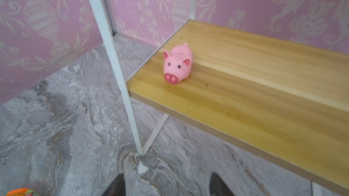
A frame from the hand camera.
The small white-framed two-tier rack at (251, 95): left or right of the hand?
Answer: With respect to the fingers, the small white-framed two-tier rack at (251, 95) is located on the right.
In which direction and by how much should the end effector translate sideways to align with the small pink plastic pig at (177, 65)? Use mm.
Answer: Measured sideways from the fingers, the position of the small pink plastic pig at (177, 65) is 12 mm to the right.
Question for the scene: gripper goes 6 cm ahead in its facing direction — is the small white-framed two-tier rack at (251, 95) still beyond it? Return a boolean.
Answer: true
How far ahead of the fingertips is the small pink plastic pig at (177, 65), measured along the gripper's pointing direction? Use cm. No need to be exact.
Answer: Looking down the gripper's axis, the fingertips are behind the small pink plastic pig at (177, 65) by 9 cm.
